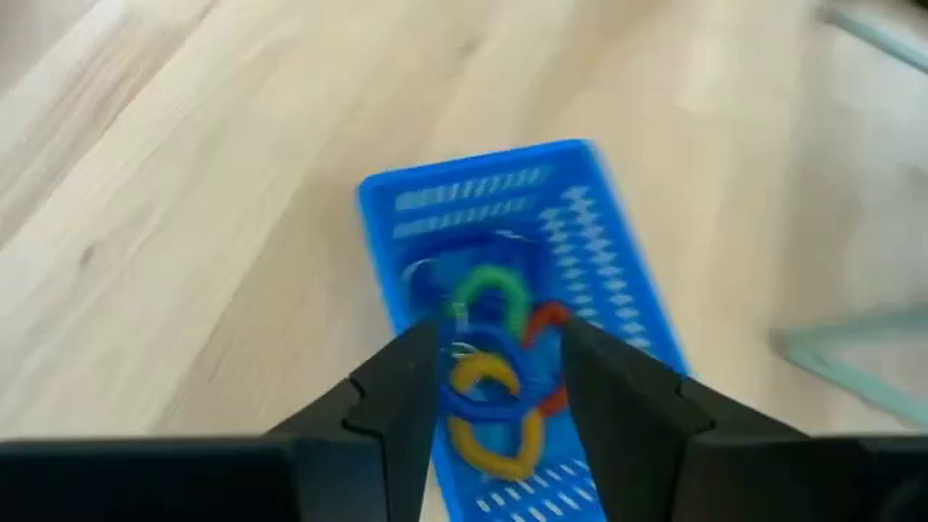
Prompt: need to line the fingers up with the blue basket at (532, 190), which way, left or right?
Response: right

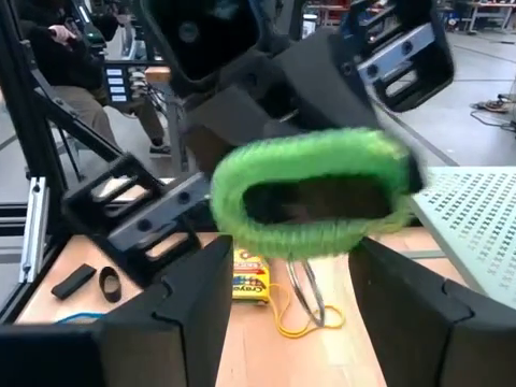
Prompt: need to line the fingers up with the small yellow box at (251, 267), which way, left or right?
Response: left

